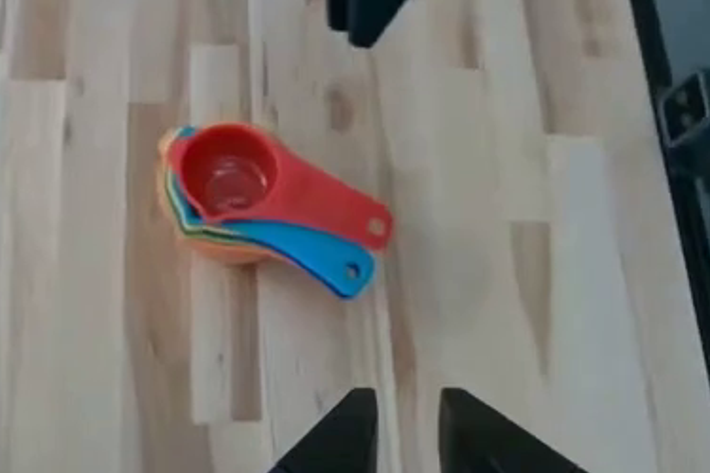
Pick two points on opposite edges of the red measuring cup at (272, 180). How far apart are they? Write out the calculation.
Actual size: about 11.9 cm
Endpoints: (172, 164), (370, 197)
Apparent size = sqrt((370 - 172)^2 + (197 - 164)^2) = 201 px
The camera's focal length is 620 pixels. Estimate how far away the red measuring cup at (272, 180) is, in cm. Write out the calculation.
Distance from the camera = focal length * actual size / apparent size = 620 * 11.9 / 201 = 36.7 cm
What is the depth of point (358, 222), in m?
0.374
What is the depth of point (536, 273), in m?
0.445
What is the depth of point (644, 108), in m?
0.491
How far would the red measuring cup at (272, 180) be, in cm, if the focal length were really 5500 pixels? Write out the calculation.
Distance from the camera = focal length * actual size / apparent size = 5500 * 11.9 / 201 = 325.6 cm
